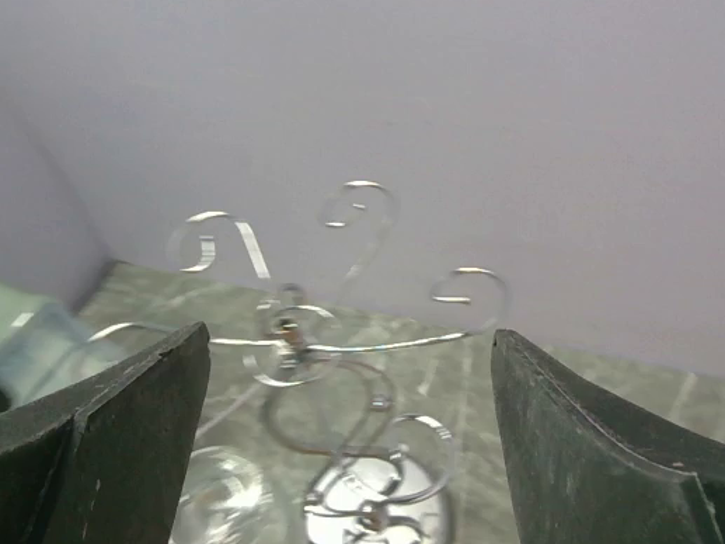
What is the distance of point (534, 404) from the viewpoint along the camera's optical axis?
10.7 cm

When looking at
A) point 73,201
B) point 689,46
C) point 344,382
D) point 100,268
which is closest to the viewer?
point 689,46

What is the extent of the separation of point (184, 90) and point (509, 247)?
0.370 metres

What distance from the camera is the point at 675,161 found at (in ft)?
1.568

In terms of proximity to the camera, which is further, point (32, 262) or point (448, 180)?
point (32, 262)

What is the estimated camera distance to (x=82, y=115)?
71.3cm

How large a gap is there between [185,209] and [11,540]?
737 mm

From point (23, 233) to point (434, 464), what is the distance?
1.951ft

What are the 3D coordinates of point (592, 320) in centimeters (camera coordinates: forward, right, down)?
(65.0, 24.7, 5.2)

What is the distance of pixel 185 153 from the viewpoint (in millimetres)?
696

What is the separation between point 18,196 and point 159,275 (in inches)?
8.13

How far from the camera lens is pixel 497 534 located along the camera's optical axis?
576mm

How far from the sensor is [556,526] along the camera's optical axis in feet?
0.313

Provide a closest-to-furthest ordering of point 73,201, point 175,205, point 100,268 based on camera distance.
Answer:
point 175,205
point 73,201
point 100,268

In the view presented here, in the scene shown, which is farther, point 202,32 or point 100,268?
point 100,268

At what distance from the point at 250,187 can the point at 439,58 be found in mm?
292

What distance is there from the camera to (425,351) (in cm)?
72.4

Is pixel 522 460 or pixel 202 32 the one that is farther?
pixel 202 32

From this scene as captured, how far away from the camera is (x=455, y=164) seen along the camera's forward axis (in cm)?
56.5

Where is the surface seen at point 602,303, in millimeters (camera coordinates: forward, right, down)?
(626, 248, 33)

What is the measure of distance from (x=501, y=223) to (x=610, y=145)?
0.138 metres

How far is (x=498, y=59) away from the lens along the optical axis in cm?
47.1

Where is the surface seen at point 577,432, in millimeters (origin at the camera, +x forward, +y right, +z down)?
(85, 30, 22)
